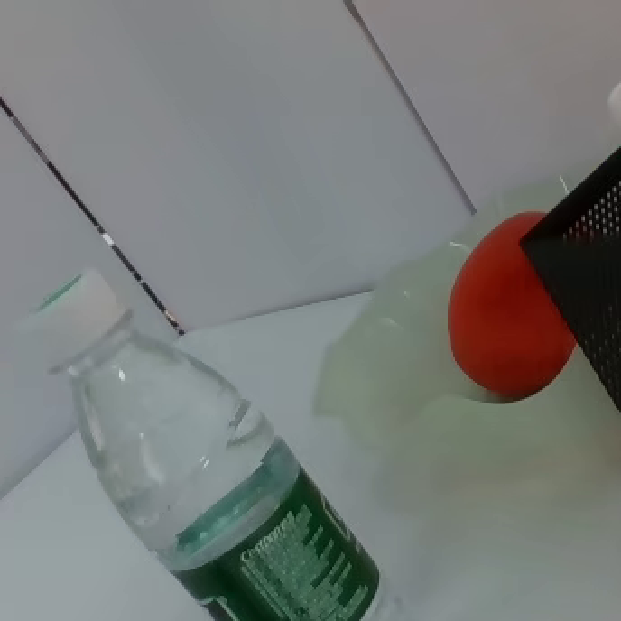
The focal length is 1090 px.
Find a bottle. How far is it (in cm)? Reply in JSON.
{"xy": [226, 515], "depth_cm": 36.2}
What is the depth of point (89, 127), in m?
0.853
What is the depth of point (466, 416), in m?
0.416
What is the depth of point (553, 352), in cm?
47.5
